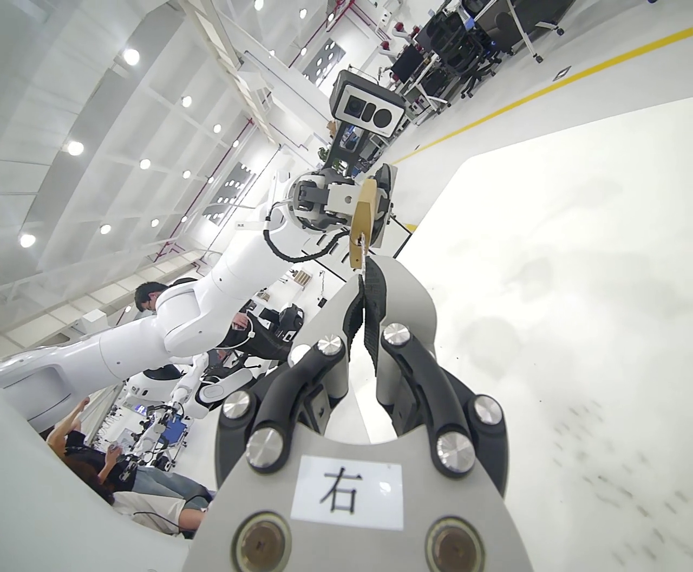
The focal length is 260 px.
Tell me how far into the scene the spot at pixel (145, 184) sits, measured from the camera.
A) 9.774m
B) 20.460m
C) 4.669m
C
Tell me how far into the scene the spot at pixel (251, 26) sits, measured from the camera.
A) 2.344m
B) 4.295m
B
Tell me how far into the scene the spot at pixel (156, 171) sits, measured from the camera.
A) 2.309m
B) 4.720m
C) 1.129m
B
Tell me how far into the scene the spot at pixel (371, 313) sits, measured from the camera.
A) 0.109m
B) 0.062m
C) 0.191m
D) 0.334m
A
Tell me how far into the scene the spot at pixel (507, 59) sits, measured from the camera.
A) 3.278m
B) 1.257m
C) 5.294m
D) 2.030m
A
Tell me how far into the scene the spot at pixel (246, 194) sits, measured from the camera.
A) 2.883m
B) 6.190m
B
